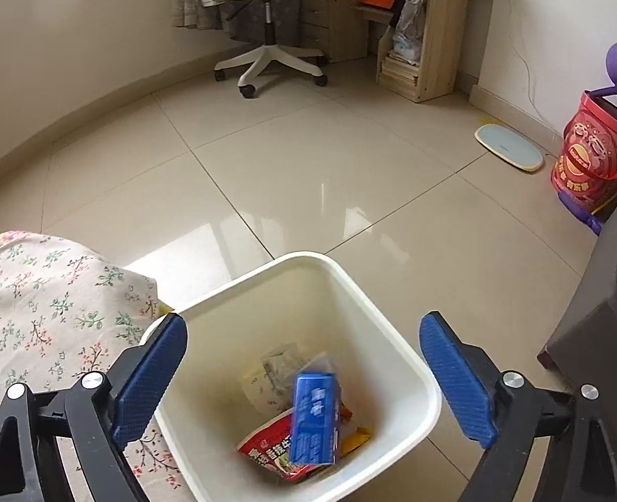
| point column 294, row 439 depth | 28 cm |
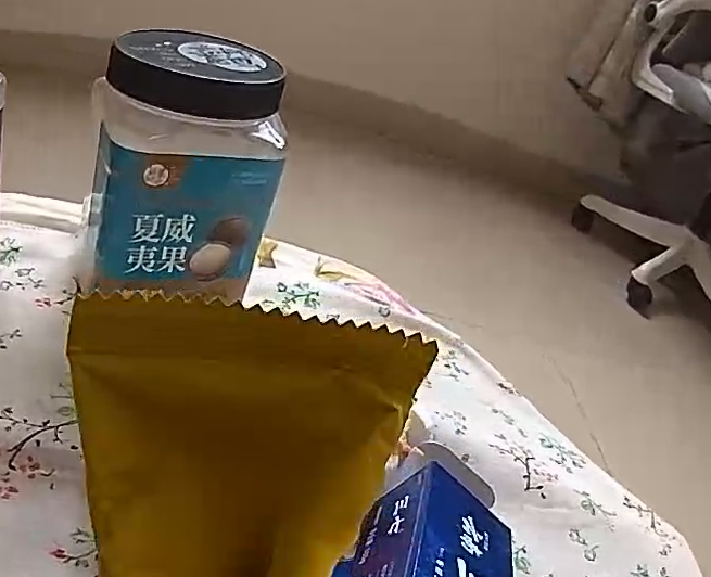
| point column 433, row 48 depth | 155 cm |
